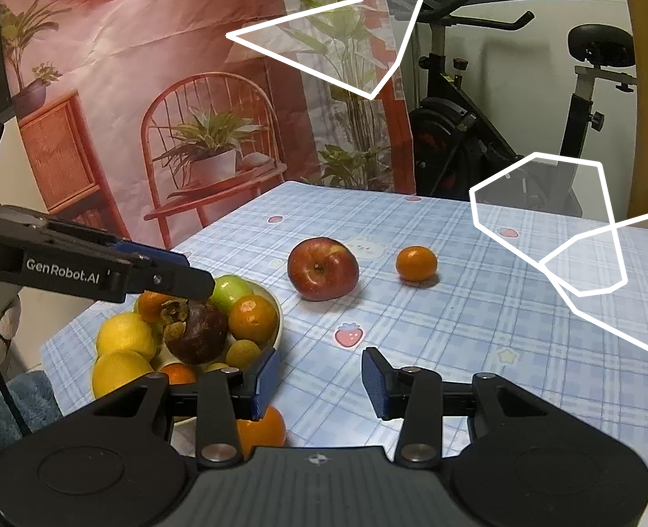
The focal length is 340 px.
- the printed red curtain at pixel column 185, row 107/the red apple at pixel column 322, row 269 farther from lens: the printed red curtain
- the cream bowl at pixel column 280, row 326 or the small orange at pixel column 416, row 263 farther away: the small orange
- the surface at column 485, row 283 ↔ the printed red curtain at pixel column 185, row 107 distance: 87.5 centimetres
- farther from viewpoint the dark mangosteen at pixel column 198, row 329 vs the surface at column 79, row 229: the dark mangosteen at pixel column 198, row 329
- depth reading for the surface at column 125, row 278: 13.3 centimetres
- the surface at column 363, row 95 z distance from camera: 104.9 centimetres
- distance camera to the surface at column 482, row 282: 30.9 centimetres
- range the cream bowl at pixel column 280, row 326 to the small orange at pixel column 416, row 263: 14.1 centimetres
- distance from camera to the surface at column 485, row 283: 30.7 centimetres
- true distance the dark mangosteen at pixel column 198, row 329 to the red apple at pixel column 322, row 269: 12.2 centimetres
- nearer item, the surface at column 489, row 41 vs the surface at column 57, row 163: the surface at column 57, row 163
